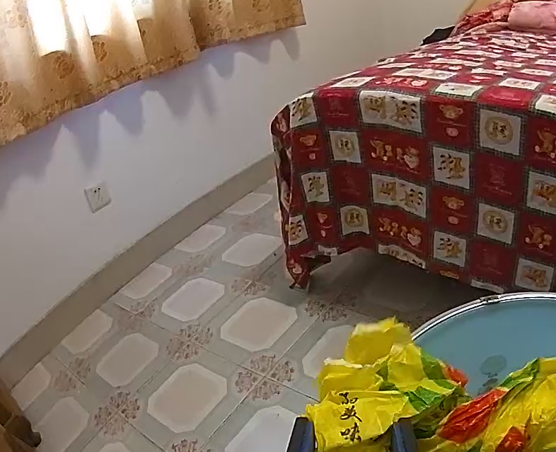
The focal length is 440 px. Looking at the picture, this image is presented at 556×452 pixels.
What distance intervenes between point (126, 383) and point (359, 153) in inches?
34.69

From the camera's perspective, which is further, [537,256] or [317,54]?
[317,54]

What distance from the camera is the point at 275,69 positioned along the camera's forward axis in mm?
2073

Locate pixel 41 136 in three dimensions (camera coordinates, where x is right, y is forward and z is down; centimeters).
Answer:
(-79.5, 129.6, -33.8)

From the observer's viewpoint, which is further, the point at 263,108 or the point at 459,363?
the point at 263,108

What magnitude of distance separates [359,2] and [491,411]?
9.196ft

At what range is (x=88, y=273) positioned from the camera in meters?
1.521

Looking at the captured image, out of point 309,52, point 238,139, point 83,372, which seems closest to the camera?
point 83,372

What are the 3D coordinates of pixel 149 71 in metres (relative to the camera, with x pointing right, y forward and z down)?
(-0.478, 1.489, -0.578)

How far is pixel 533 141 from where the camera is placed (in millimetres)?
671

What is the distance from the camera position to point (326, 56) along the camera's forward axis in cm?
234.5

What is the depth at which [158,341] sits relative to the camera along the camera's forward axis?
4.184ft

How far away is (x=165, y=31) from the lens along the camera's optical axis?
1500 mm

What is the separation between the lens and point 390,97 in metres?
0.836

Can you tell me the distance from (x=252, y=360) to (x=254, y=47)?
145.8cm

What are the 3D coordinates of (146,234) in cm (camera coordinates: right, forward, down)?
(-52.5, 170.1, 1.6)

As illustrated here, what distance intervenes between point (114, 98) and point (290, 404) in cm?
121.4

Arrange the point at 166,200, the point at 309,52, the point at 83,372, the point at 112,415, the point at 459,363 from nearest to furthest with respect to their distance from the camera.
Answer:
the point at 459,363 < the point at 112,415 < the point at 83,372 < the point at 166,200 < the point at 309,52

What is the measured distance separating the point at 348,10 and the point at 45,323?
225.5cm

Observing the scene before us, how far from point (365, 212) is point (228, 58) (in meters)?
1.170

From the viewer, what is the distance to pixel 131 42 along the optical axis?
54.37 inches

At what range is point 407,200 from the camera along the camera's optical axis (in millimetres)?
930

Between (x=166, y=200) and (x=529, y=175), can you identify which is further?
(x=166, y=200)
